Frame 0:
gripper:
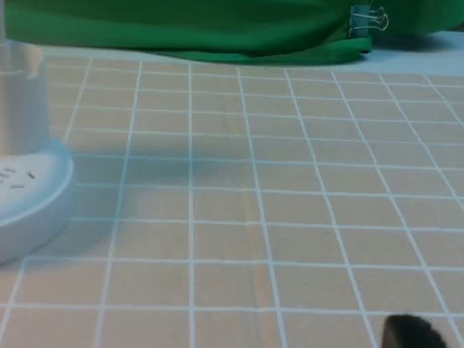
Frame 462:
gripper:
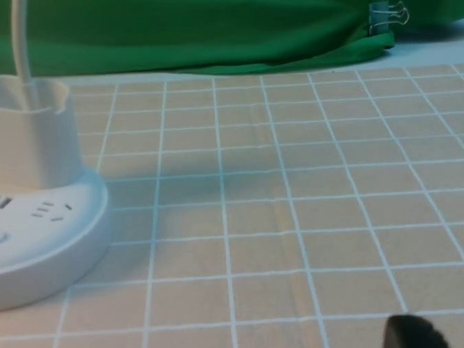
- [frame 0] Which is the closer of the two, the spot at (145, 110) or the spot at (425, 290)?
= spot at (425, 290)
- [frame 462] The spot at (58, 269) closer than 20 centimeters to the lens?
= No
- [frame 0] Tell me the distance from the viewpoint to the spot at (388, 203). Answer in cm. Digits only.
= 45.0
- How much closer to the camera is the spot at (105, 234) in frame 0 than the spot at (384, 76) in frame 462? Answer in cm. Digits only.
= 24.0
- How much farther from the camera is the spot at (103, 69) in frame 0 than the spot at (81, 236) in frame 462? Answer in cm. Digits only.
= 22.1
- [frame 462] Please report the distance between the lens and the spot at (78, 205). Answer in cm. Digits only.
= 39.6
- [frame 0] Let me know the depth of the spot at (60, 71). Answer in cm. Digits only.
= 58.4
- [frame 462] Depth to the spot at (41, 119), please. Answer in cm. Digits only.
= 38.7
